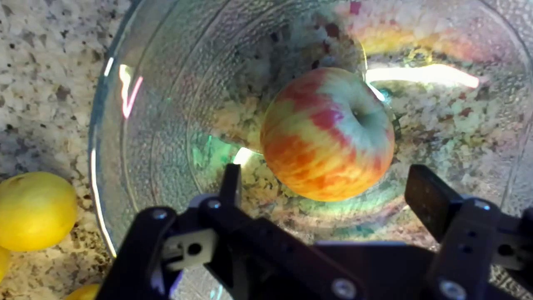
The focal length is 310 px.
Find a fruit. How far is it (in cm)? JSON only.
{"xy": [328, 132], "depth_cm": 15.6}
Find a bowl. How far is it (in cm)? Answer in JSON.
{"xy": [204, 58], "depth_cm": 18.1}
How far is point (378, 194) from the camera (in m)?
0.264
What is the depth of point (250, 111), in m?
0.240
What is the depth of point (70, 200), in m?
0.240
